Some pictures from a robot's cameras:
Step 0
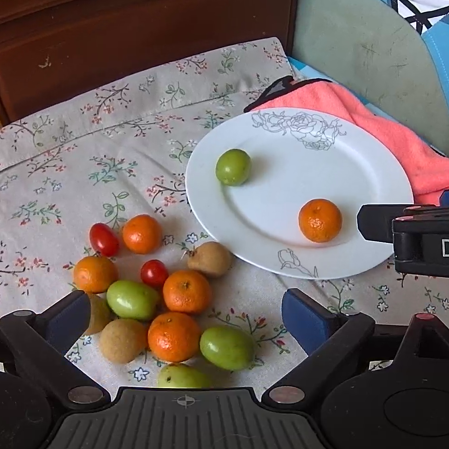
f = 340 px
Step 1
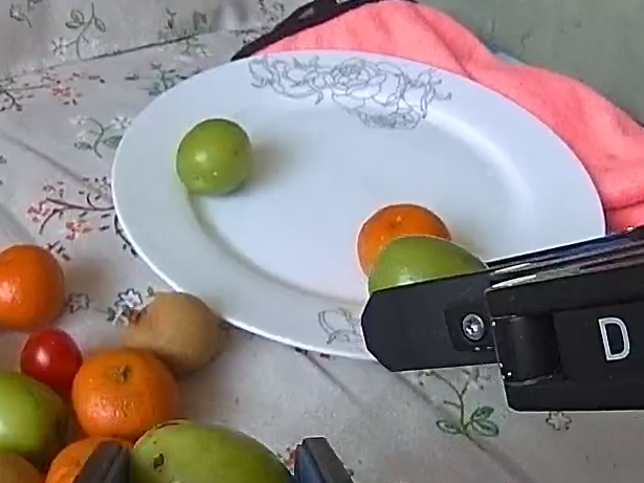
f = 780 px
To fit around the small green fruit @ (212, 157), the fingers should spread 3.0 centimetres.
